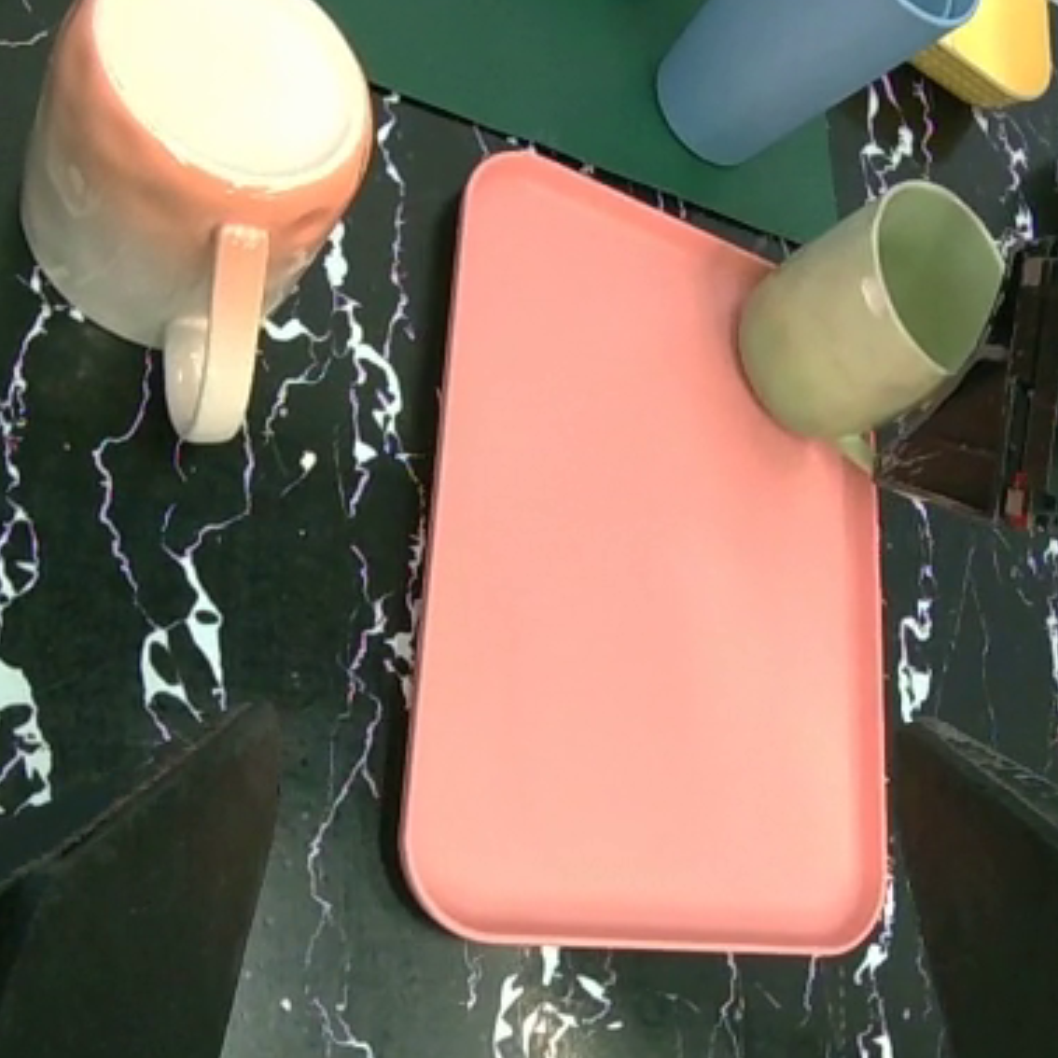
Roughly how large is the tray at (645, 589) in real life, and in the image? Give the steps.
Physical span ≈ 30.8 cm
Opposite edges: (641, 945), (667, 218)
Apparent span = √((667 - 641)² + (945 - 218)²) = 727 px
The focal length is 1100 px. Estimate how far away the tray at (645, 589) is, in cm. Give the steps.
Depth = focal length × physical span / apparent span = 1100 × 30.8 / 727 = 46.6 cm
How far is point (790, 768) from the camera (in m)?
0.458
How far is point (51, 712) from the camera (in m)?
0.311
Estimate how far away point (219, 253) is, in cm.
29.1
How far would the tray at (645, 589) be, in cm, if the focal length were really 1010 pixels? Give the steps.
Depth = focal length × physical span / apparent span = 1010 × 30.8 / 727 = 42.8 cm
